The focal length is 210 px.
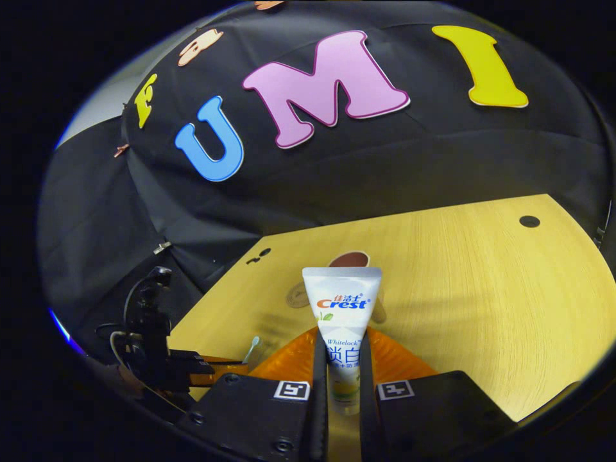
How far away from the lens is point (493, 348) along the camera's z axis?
5.13 inches

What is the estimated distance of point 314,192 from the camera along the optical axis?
618mm

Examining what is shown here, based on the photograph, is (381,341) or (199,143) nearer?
(381,341)

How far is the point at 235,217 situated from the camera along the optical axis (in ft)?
2.837

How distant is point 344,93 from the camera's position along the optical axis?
36.9 centimetres

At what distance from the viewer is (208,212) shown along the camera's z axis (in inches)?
35.09

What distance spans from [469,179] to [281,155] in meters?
0.509

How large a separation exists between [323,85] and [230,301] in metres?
0.699

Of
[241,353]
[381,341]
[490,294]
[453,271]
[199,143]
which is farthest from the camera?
[199,143]

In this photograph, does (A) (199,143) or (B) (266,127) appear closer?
(B) (266,127)

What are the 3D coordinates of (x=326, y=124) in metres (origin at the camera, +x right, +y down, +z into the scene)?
(0.034, -0.292, 0.440)

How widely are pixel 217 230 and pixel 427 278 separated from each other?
926 mm

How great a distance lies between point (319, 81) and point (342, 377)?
1.843 feet

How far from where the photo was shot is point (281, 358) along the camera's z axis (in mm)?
94

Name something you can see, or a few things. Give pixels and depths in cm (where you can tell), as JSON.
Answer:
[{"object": "cup", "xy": [350, 259]}, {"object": "toothpaste", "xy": [341, 321], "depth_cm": 11.1}]

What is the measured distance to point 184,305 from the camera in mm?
960

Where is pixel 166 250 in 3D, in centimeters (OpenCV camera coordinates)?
(-78.2, 10.9, 94.0)

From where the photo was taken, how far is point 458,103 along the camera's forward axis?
27.7 cm
